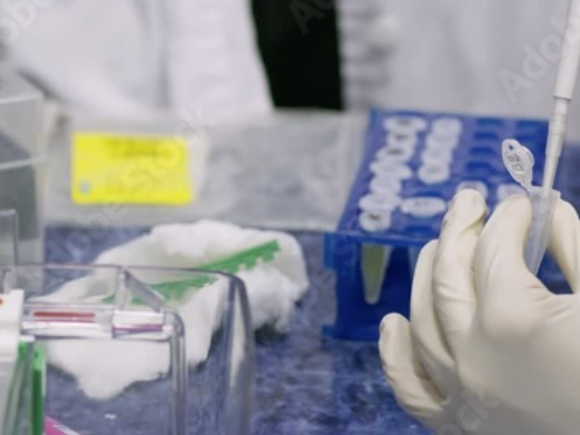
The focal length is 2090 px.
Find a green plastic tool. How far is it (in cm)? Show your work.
Location: (216, 266)
Edges: (104, 302), (279, 246)
Size in pixels = sqrt((279 - 104)^2 + (302 - 246)^2) = 184 px
Real size: about 9.0 cm
Distance from the camera = focal length * real size / size in pixels = 2090 * 9.0 / 184 = 102.2 cm
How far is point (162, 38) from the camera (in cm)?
139.6
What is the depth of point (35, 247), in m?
1.035
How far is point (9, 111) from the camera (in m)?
1.013
